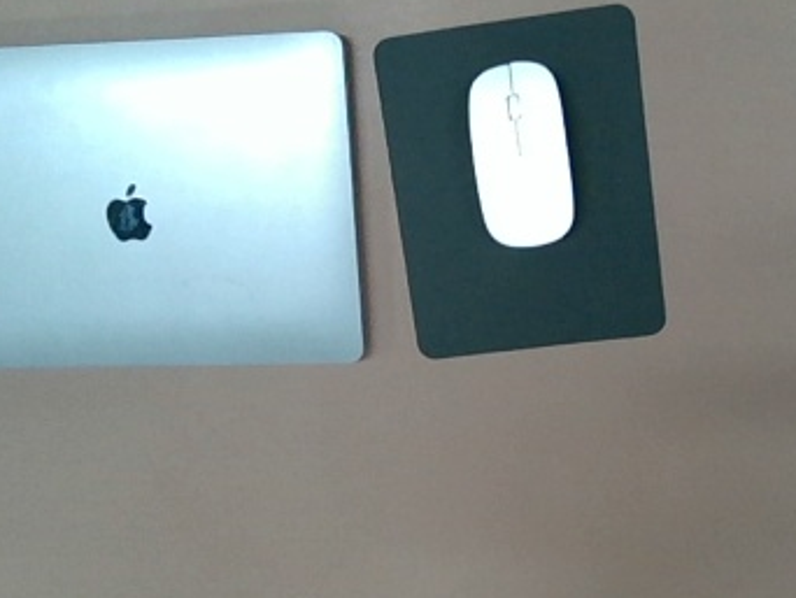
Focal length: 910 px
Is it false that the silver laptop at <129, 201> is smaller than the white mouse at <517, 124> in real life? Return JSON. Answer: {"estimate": "yes"}
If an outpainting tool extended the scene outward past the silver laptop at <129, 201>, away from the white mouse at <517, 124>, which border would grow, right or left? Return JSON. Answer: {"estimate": "left"}
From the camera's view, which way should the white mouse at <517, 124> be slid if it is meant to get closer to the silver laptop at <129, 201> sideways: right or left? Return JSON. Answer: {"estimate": "left"}
